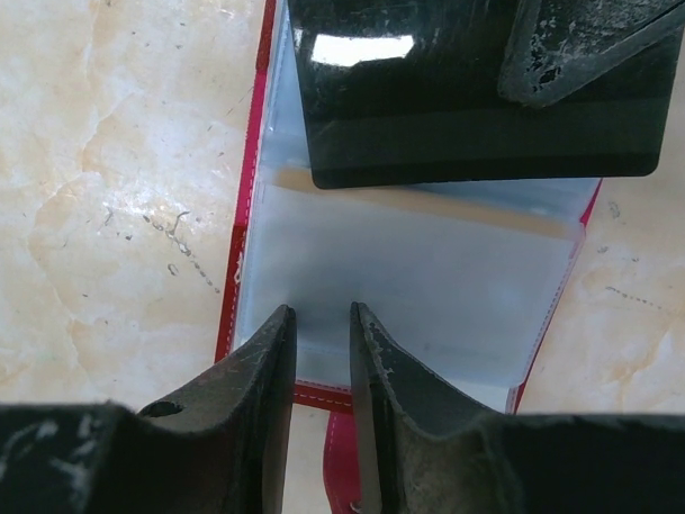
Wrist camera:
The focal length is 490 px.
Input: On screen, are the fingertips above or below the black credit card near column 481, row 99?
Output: The fingertips appear below the black credit card near column 481, row 99 in the frame.
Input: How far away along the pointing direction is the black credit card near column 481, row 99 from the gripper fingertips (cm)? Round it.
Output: 2 cm ahead.
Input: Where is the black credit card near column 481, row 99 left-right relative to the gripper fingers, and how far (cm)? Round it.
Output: Around 4 cm to the right.
